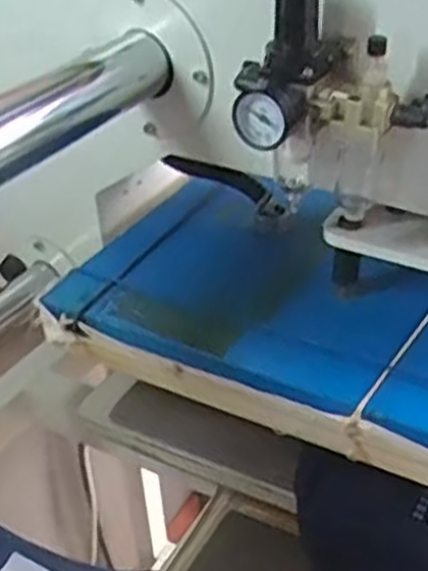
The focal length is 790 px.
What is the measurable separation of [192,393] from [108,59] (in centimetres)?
27.9

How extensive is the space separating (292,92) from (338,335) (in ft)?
0.630

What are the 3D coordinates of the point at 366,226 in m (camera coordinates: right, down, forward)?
(0.119, -0.046, 0.617)

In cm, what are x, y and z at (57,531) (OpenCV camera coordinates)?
(-26.1, 41.2, 133.0)

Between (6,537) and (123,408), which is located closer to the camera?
(6,537)

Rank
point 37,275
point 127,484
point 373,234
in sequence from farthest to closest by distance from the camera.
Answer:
point 127,484, point 37,275, point 373,234

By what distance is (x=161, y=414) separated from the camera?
0.723 meters

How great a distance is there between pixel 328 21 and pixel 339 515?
15.27 inches

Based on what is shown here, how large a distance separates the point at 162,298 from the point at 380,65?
0.896 ft

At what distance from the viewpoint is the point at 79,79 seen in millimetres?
685

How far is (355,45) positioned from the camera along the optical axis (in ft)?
1.789

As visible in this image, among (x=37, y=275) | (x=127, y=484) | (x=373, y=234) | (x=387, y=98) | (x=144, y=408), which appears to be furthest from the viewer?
(x=127, y=484)

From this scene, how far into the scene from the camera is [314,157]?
1.896ft

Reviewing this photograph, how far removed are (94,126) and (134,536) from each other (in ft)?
2.918

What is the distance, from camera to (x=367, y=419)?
550mm

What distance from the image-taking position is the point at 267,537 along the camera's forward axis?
70.8cm

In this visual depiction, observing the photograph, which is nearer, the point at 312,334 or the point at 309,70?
the point at 309,70

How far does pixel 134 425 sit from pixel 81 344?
10.7 centimetres

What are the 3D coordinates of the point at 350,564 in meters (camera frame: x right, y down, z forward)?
(0.114, 0.235, 0.650)

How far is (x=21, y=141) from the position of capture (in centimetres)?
70.9

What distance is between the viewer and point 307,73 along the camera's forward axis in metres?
0.525

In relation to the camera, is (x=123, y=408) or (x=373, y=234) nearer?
(x=373, y=234)

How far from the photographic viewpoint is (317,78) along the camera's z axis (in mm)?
526
